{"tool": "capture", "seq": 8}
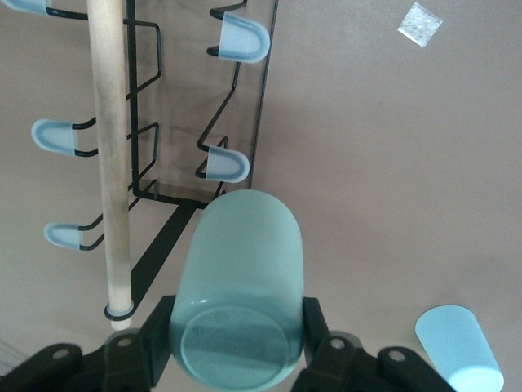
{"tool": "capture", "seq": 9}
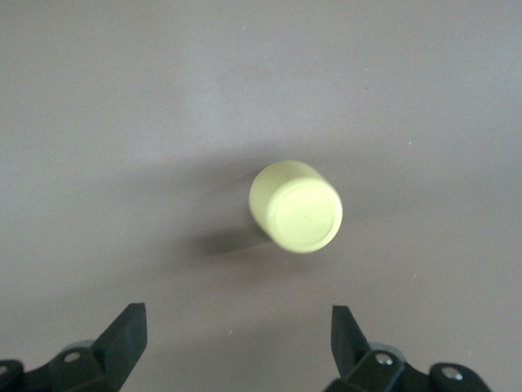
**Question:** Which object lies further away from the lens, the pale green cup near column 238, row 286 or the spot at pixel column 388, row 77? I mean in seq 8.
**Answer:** spot at pixel column 388, row 77

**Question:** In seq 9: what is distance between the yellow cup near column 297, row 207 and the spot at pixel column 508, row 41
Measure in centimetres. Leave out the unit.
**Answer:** 27.4

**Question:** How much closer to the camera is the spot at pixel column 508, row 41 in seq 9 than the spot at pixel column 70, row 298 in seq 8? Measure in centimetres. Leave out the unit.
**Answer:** 15.2

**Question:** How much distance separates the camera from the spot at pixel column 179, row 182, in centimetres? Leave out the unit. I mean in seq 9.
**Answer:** 30.0

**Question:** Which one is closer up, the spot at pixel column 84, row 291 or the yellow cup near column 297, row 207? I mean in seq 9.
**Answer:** yellow cup near column 297, row 207

